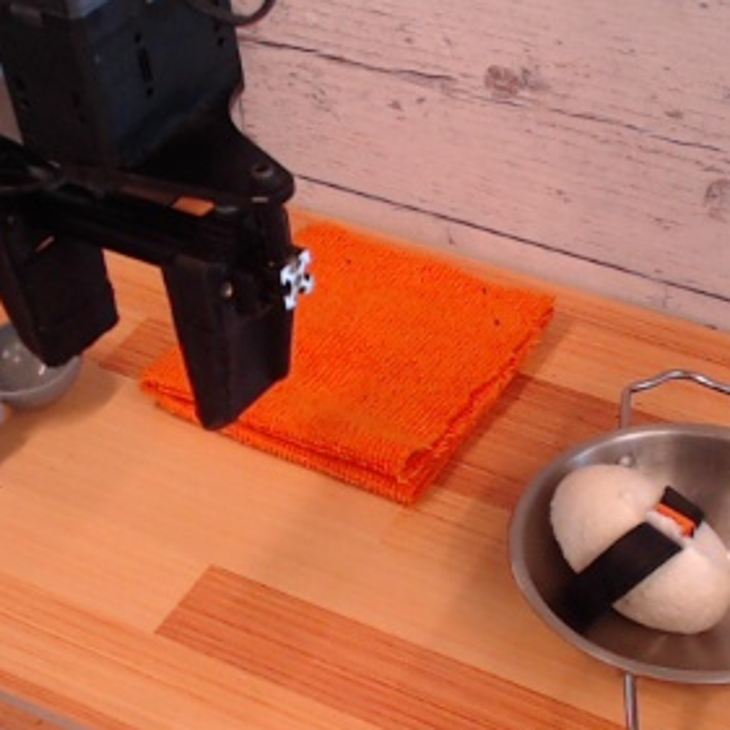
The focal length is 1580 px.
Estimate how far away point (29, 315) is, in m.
0.385
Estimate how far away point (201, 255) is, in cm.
33.4
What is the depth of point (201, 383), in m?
0.360
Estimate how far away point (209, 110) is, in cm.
35.1
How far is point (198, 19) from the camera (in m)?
0.341
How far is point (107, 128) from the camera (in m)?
0.329
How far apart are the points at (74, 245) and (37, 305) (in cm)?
1.8
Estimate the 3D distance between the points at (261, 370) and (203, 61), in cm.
7.1
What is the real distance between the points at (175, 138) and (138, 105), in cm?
1.2
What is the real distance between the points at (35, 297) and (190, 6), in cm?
8.5
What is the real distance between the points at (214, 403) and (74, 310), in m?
0.059
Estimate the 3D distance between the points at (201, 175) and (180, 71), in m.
0.028
